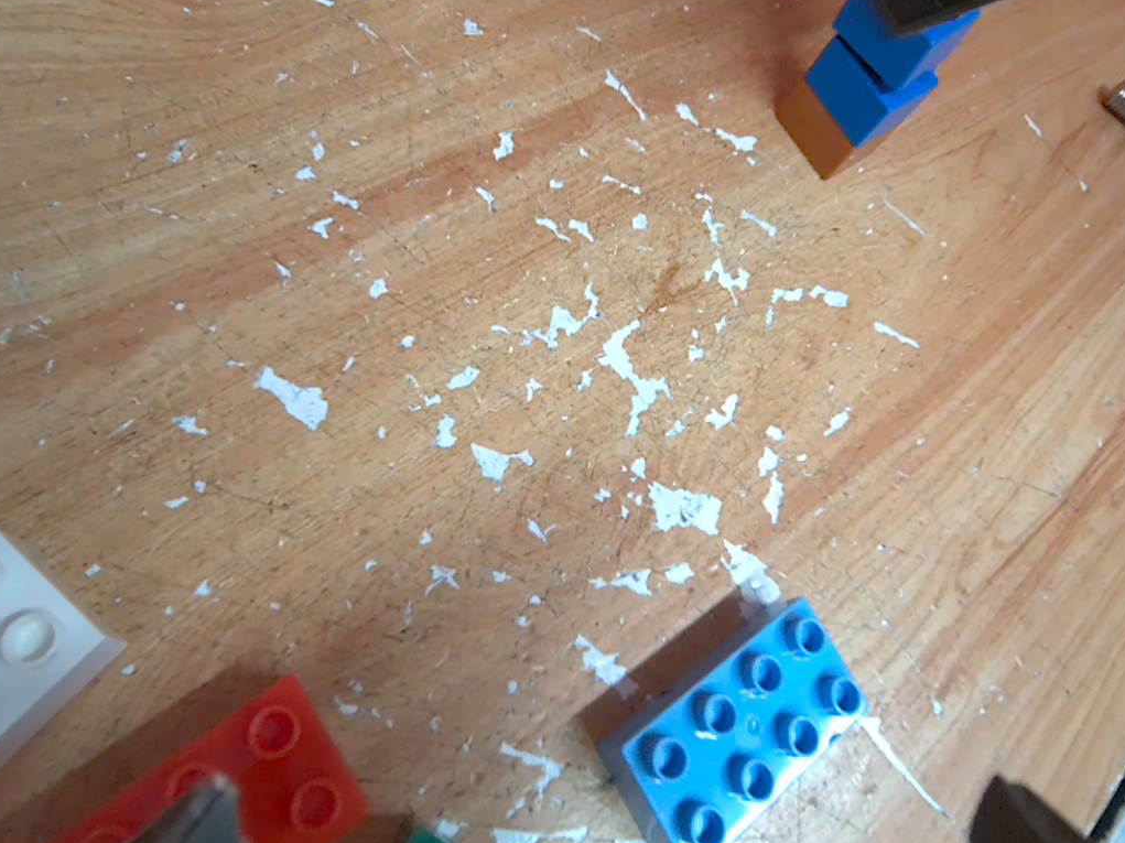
Prompt: I need the length of the wide light blue brick @ (713,749).
Response: 2.6 in

Prompt: Give the depth of the wide light blue brick @ (713,749) relative to the camera.
Response: 7.0 in

